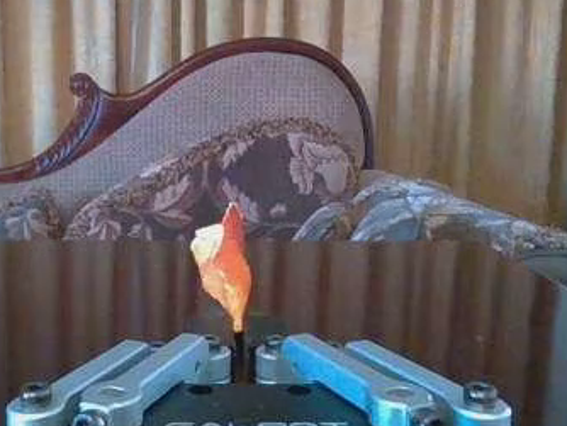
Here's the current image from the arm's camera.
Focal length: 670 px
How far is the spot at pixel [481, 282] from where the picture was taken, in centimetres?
Roughly 58.4 cm
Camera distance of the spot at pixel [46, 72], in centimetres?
Roughly 217.2 cm
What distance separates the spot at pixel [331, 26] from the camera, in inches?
Roughly 93.4 in
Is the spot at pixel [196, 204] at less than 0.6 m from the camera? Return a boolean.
False
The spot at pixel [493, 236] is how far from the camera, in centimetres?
Roughly 112.0 cm
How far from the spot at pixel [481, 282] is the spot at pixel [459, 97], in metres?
Roughly 2.020 m
